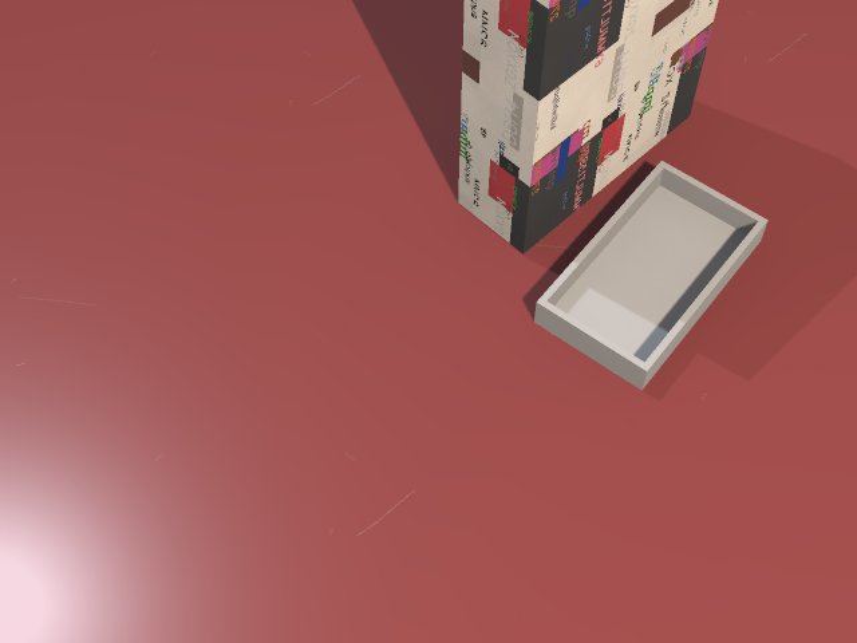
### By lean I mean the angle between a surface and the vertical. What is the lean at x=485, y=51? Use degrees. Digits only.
0

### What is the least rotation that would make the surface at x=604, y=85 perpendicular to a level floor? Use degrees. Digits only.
0

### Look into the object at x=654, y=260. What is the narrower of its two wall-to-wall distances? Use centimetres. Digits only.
4.4

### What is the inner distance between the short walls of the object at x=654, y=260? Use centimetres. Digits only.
8.2

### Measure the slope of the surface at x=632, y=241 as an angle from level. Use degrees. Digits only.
0

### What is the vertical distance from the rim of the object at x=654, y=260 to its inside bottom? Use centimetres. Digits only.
1.1

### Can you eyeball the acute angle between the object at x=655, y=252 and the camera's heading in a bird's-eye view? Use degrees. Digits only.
38

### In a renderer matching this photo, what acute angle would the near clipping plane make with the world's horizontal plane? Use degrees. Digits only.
33

